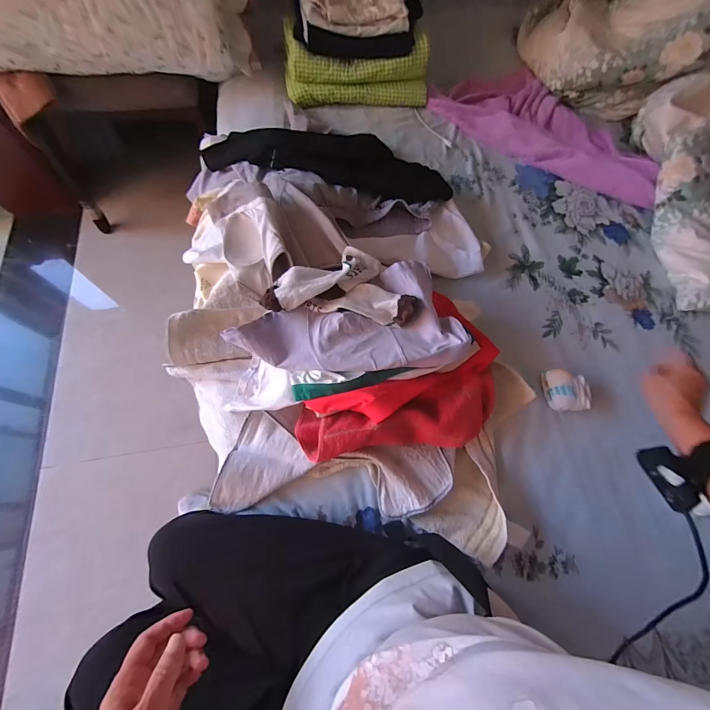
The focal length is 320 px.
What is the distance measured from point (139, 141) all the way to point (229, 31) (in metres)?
0.696

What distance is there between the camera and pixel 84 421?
0.974m

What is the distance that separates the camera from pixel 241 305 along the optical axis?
22.40 inches

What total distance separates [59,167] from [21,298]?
2.649ft

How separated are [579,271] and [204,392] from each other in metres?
0.822

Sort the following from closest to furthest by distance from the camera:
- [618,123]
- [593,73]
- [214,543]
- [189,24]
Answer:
[214,543]
[189,24]
[593,73]
[618,123]

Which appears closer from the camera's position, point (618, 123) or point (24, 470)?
point (618, 123)

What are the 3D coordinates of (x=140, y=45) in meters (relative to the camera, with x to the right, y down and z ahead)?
(-0.478, -0.689, 0.710)

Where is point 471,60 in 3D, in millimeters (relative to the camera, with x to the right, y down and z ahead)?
(337, -855, 927)

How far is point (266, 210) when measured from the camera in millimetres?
506

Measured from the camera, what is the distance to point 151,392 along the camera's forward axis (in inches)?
40.22

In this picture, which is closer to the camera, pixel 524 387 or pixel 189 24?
pixel 524 387

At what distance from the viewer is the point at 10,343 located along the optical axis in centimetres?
114.3

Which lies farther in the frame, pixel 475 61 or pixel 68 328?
pixel 68 328

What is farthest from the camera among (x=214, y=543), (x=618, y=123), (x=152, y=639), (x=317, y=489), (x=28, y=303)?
(x=28, y=303)

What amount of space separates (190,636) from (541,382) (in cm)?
62.3

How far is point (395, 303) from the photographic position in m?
0.490

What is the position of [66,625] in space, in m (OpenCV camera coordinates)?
(-0.772, 0.725, 0.854)

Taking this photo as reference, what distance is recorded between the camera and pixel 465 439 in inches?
19.27

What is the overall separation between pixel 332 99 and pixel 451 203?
1.468 feet

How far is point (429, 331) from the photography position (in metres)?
0.491

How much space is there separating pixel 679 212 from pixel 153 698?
1.125m

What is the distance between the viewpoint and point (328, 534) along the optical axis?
519 mm
